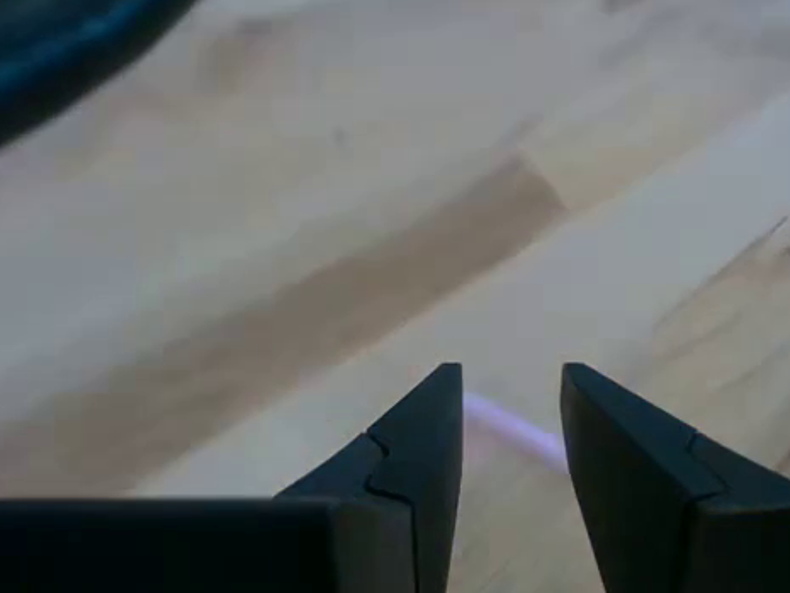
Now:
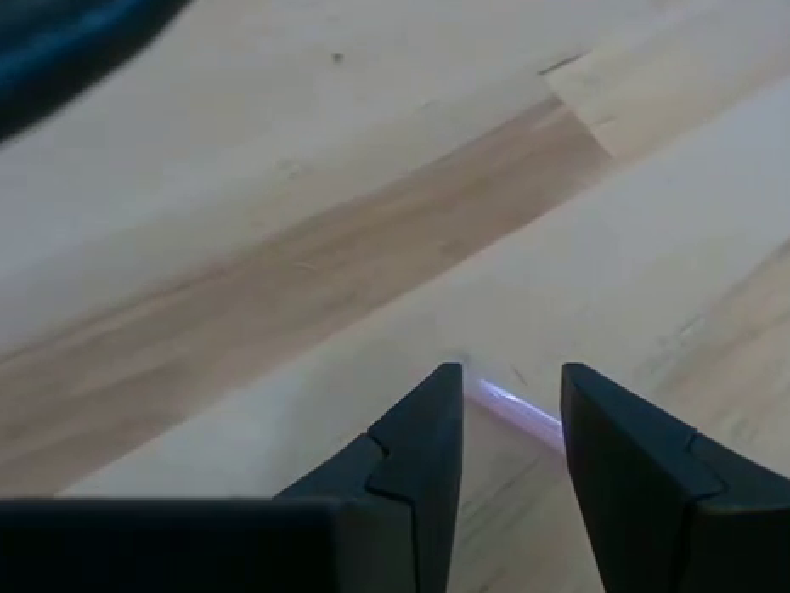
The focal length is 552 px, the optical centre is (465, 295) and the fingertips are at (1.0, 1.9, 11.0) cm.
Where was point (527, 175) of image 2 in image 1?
[494, 227]
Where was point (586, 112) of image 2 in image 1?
[544, 172]
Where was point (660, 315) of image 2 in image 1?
[608, 334]
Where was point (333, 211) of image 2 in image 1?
[336, 264]
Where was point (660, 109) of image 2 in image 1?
[607, 166]
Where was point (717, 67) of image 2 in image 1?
[659, 126]
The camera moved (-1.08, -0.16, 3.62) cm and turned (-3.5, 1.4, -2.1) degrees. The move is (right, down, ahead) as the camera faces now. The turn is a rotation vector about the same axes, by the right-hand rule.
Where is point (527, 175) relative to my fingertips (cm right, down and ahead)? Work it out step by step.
Same point in image 1: (494, 227)
Lens distortion: small
Without the rotation = (494, 227) rotated by (3.5, -1.4, 2.1) degrees = (484, 193)
Parallax in x = 484 - 527 = -43 px
Pixels from centre = 484 - 465 = 19 px
Depth = (focal length * move right - pixels from centre * move ahead) / parallax = (552 * (-1.08) - 19 * 3.62) / (-43) = (-596.16 - 68.78) / (-43) = -664.94 / (-43) = 15.5 cm
Right of the camera = (x - centre x) * depth / focal length = (527 - 465) * 15.5 / 552 = 1.7 cm
Down from the camera = (y - centre y) * depth / focal length = (175 - 295) * 15.5 / 552 = -3.4 cm
Offset = (right, down, depth) - fingertips = (1.7, -3.4, 15.5) - (1.0, 1.9, 11.0) = (0.7, -5.3, 4.5) cm
If I closed now, would that point be between the fingertips? no
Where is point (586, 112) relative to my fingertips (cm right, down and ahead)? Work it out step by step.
Same point in image 1: (544, 172)
Lens distortion: small
Without the rotation = (544, 172) rotated by (3.5, -1.4, 2.1) degrees = (537, 139)
Parallax in x = 537 - 586 = -49 px
Pixels from centre = 537 - 465 = 72 px
Depth = (focal length * move right - pixels from centre * move ahead) / parallax = (552 * (-1.08) - 72 * 3.62) / (-49) = (-596.16 - 260.64) / (-49) = -856.8 / (-49) = 17.5 cm
Right of the camera = (x - centre x) * depth / focal length = (586 - 465) * 17.5 / 552 = 3.8 cm
Down from the camera = (y - centre y) * depth / focal length = (112 - 295) * 17.5 / 552 = -5.8 cm
Offset = (right, down, depth) - fingertips = (3.8, -5.8, 17.5) - (1.0, 1.9, 11.0) = (2.8, -7.7, 6.5) cm
If I closed now, would that point be between the fingertips? no
